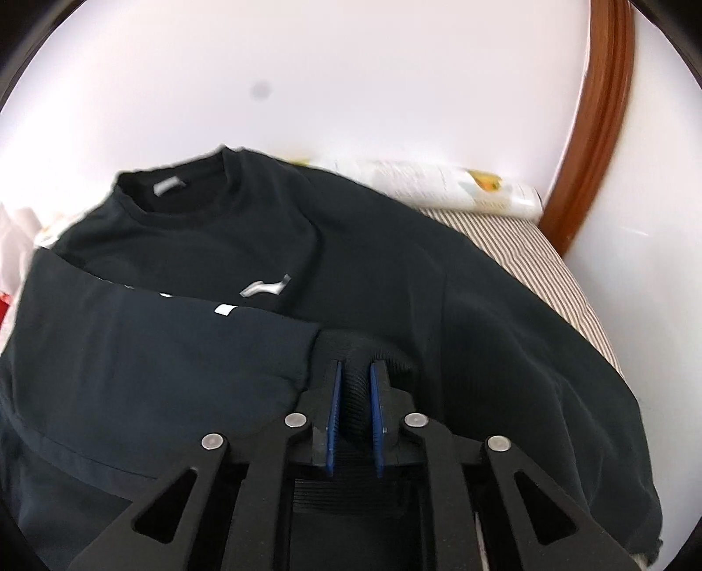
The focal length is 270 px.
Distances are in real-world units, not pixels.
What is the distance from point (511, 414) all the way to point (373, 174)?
9.61 inches

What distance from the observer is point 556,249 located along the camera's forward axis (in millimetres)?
359

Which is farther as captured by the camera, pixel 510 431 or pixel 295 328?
pixel 295 328

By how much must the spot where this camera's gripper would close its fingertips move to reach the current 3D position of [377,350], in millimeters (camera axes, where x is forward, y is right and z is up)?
(6, 11, 10)

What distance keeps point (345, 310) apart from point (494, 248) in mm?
176

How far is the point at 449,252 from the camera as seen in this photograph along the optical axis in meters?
0.188

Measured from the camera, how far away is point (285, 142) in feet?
0.846

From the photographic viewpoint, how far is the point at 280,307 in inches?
6.61

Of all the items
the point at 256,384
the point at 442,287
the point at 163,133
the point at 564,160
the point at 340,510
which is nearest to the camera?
the point at 340,510

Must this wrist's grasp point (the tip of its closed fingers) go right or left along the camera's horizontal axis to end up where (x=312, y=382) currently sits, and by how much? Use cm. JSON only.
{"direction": "left", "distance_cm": 2.2}

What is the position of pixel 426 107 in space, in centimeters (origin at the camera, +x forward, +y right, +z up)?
(23.9, 8.0, 21.2)

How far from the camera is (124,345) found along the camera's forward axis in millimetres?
146

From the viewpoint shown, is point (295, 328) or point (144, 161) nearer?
point (295, 328)

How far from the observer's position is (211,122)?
0.224 meters

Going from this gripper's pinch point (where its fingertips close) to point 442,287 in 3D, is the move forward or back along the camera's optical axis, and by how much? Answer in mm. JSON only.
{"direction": "forward", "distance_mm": 39}

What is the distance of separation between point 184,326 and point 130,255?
0.460 ft

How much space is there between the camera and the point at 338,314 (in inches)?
6.49

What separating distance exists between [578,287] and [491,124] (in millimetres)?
216

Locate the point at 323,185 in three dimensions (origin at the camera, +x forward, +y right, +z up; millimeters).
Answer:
(228, -28, 101)

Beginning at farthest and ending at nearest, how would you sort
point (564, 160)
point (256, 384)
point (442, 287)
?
1. point (564, 160)
2. point (442, 287)
3. point (256, 384)

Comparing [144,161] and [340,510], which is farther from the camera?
[144,161]

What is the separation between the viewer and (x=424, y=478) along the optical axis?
0.056 meters

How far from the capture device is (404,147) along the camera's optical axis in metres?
0.274

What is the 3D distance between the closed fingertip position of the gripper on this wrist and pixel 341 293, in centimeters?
6.2

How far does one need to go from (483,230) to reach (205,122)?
1.093ft

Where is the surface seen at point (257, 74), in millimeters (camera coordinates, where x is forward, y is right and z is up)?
(195, -100, 232)

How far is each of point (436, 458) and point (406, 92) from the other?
314 mm
